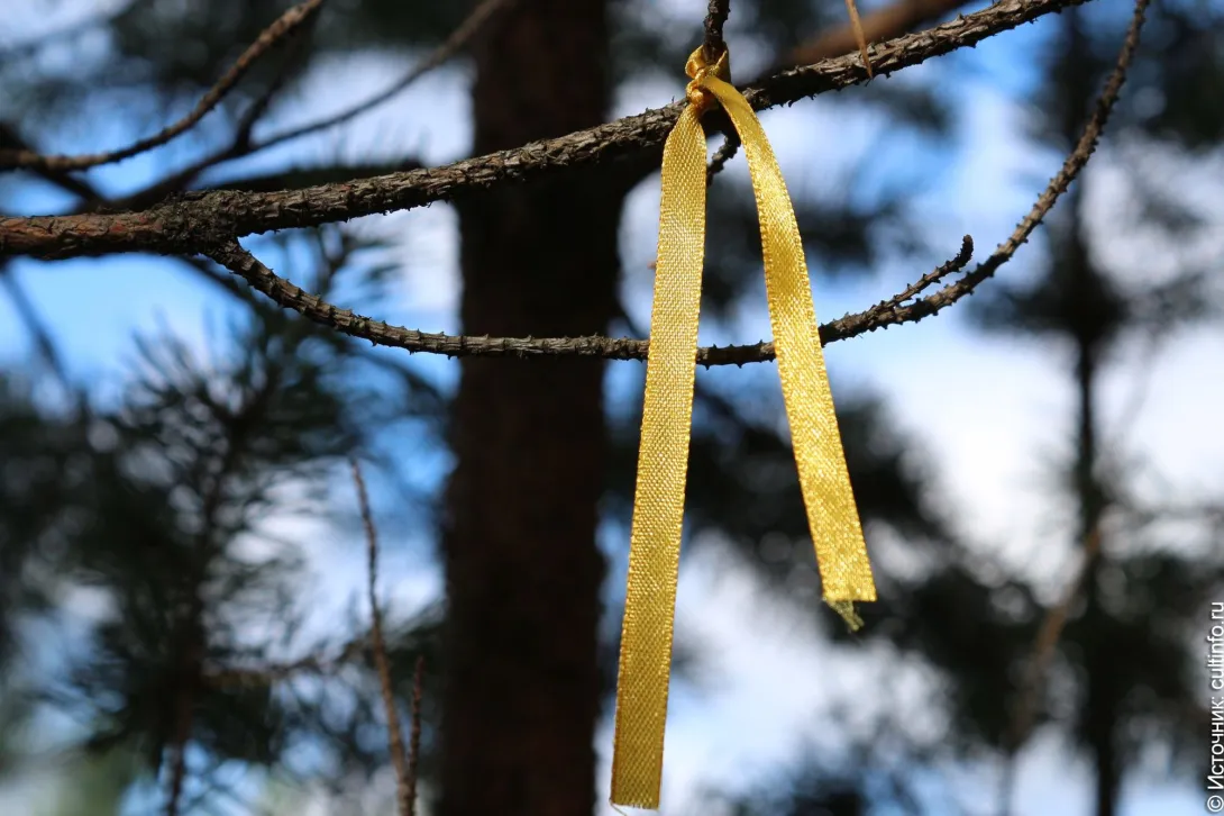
Q1. The ribbon knot at (679, 416) is how far from the camera? Report lengths in centimetres. Roughly is fine.
A1. about 36 centimeters

Q2. Need depth of point (348, 196) from the camera. Report lengths in centimetres. Roughly is fine.
A2. about 35 centimeters

Q3. What's the camera depth reading for point (769, 192)? Report lengths in centimetres. Roughly is fine.
A3. about 36 centimeters

